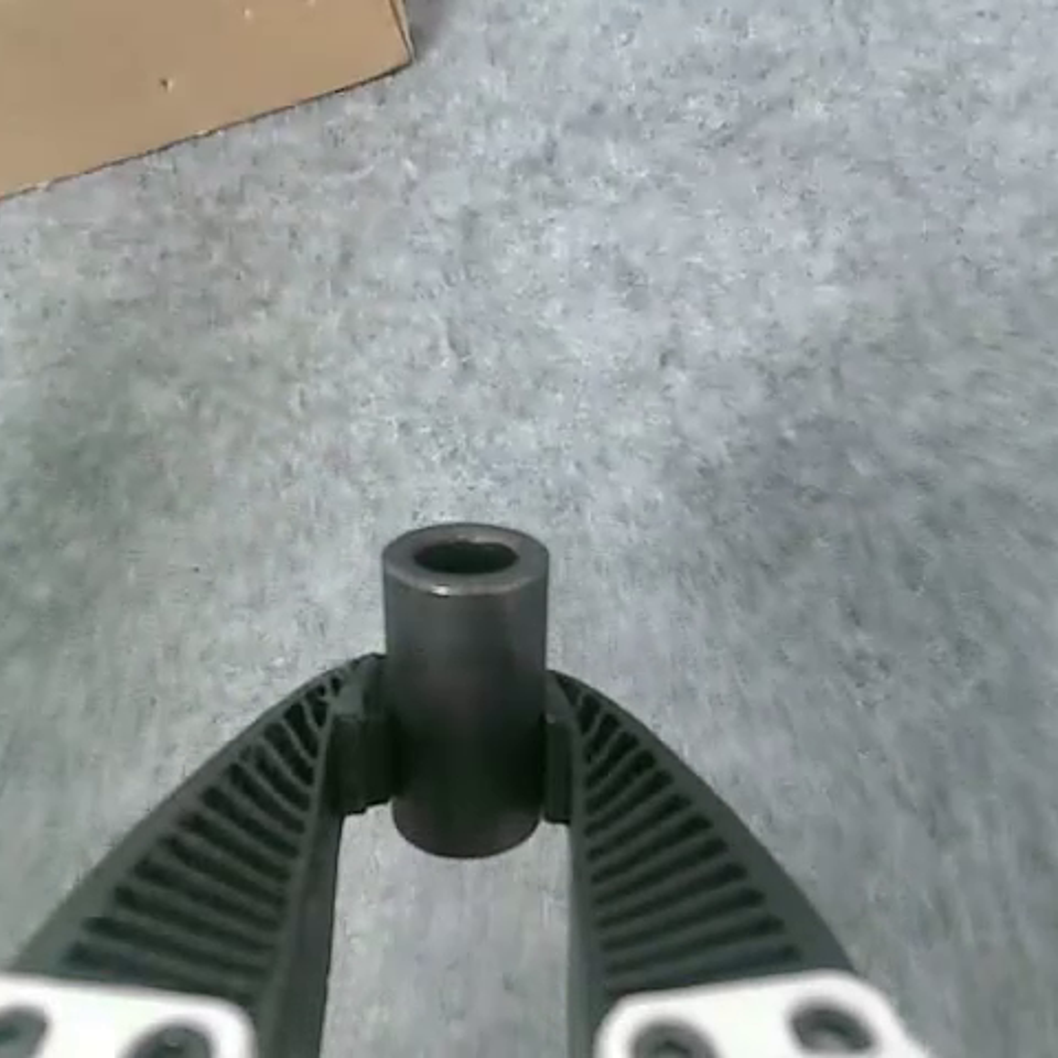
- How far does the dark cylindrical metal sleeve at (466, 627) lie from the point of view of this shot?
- About 115 mm
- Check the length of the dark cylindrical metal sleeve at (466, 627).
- About 43 mm
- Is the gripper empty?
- No, it isn't.
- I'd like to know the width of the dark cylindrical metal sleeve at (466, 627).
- About 20 mm
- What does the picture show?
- A gripper with two dark ribbed fingers holds a dark hollow cylinder above a mottled grey surface, with part of a tan cardboard-like object at the top left.
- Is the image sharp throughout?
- No, it looks soft, and parts of the grey surface are blurred.
